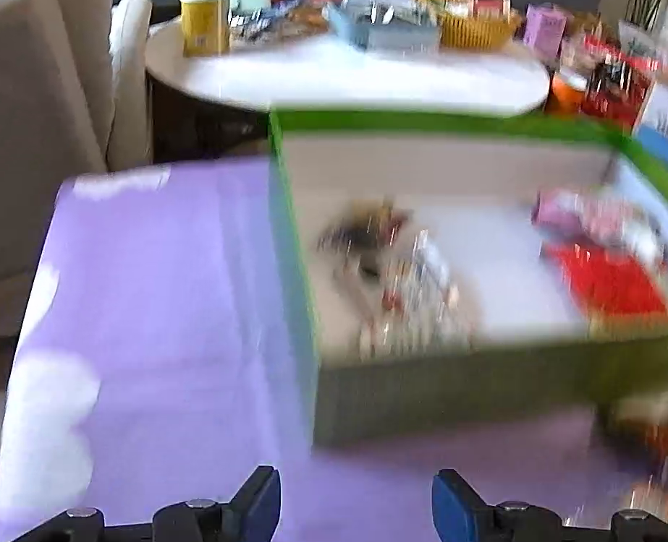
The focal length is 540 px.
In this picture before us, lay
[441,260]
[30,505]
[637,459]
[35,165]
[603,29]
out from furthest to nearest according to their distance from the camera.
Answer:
[603,29] → [35,165] → [441,260] → [637,459] → [30,505]

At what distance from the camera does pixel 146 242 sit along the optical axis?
332mm

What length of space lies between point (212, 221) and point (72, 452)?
18.0 centimetres

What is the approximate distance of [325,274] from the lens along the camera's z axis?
1.045 ft

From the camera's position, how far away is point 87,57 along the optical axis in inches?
20.87

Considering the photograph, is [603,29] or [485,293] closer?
[485,293]

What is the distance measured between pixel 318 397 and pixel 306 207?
0.19 meters

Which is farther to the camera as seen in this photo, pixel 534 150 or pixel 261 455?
pixel 534 150

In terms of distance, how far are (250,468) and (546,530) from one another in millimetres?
164

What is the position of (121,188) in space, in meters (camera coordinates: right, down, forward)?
(-0.156, -0.065, 0.377)

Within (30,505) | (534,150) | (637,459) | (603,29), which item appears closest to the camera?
(30,505)

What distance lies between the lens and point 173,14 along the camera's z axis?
1.96 meters

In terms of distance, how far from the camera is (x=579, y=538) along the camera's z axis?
82 mm

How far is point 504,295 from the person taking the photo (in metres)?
0.32

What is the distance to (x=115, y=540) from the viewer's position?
3.22 inches

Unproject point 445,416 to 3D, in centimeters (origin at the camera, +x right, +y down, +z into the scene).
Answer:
(4.9, 6.3, 22.9)

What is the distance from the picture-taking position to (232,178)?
39.2 cm

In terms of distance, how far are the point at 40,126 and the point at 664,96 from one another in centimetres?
86.2

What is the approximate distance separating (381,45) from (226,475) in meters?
0.85

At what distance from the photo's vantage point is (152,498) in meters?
0.21

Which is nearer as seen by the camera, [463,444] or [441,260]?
[463,444]

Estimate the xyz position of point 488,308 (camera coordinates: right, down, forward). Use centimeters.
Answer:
(9.0, 2.1, 30.8)

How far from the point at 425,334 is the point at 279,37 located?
2.767ft
